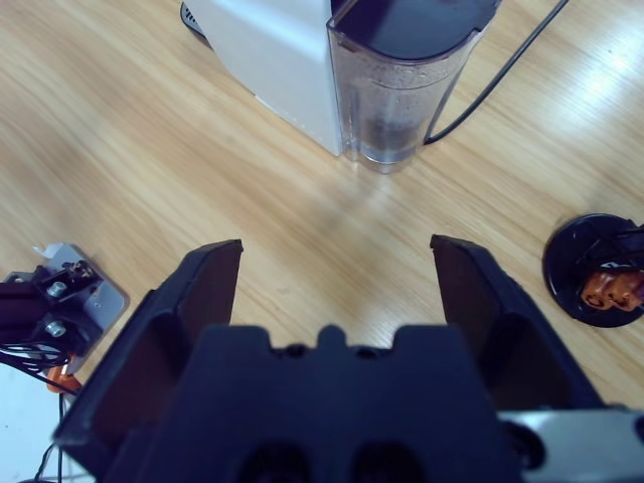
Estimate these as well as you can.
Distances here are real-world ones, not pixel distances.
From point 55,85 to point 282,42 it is 38.4 cm.
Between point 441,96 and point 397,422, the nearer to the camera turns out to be point 397,422.
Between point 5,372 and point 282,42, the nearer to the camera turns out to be point 282,42.
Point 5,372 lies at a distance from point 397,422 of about 52.4 cm.
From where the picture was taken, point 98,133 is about 36.6 cm away.
